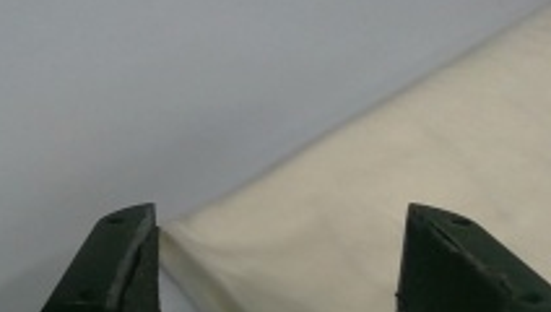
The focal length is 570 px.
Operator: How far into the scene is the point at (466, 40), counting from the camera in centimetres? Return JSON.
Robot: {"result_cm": 21.6}
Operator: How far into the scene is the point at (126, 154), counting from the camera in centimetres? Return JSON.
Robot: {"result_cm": 16.0}
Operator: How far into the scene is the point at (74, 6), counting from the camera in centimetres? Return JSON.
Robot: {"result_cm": 19.0}
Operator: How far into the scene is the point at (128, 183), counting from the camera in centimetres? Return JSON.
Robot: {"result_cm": 15.5}
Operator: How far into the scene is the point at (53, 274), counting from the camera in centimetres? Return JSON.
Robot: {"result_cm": 13.6}
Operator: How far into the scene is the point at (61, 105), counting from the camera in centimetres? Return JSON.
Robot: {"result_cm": 16.6}
